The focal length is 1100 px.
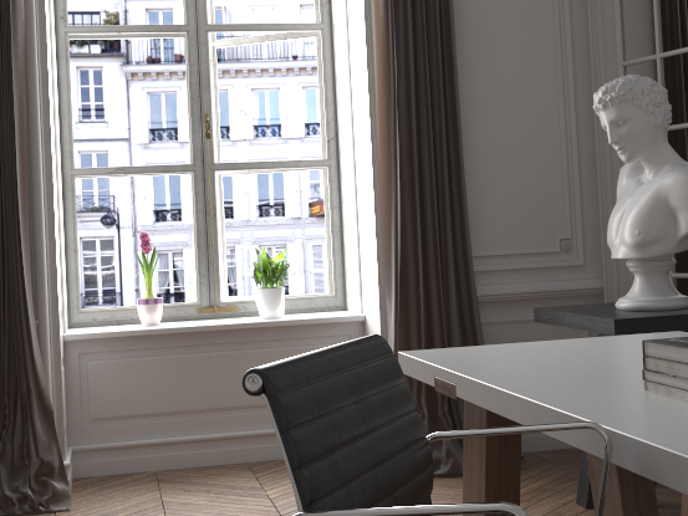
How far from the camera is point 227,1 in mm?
8607

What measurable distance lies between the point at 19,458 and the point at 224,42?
8.63ft

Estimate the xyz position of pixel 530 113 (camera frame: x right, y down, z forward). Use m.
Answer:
(0.92, -0.71, 5.40)

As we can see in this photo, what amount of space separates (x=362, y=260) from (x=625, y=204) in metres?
1.59

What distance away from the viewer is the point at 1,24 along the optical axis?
478 centimetres

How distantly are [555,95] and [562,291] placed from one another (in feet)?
3.18

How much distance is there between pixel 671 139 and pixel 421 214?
1.18m

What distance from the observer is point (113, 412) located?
5331 millimetres

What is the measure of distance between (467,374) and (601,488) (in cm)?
82

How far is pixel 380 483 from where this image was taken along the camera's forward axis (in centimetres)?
170

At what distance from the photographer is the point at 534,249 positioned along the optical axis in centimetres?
541

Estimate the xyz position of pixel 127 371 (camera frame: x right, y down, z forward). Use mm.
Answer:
(-1049, 547, 5344)

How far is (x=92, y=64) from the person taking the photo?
837 cm

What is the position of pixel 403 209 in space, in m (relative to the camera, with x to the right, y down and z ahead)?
(0.28, -0.23, 5.15)

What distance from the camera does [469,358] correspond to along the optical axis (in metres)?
2.97

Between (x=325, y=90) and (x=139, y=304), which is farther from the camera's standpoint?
(x=325, y=90)

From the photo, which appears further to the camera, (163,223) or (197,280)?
(163,223)

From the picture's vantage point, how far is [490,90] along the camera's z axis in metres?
5.35

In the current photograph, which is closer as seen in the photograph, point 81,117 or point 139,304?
point 139,304

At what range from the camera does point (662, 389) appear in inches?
86.6

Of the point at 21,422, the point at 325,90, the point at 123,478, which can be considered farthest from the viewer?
the point at 325,90

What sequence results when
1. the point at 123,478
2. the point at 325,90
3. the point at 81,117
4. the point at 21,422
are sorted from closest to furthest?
1. the point at 21,422
2. the point at 123,478
3. the point at 325,90
4. the point at 81,117

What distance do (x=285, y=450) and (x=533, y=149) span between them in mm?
4110
